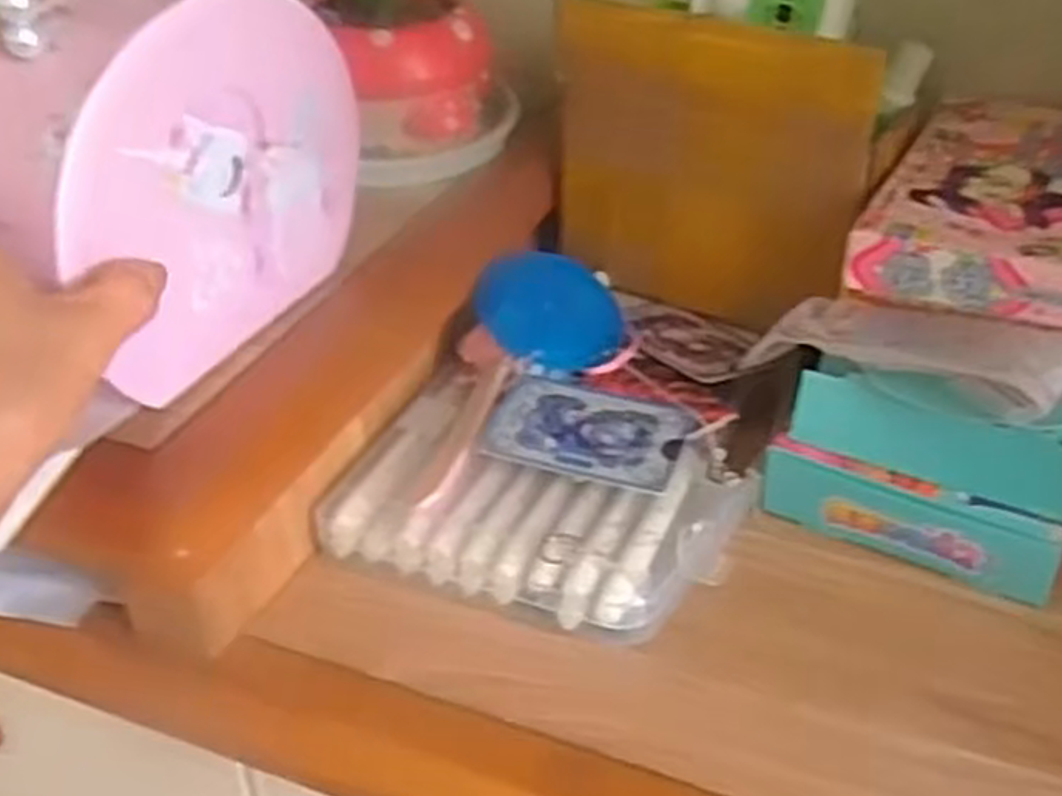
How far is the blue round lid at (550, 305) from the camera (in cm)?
60.3
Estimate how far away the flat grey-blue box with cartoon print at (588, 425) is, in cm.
54.7
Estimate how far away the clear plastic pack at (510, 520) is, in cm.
54.4
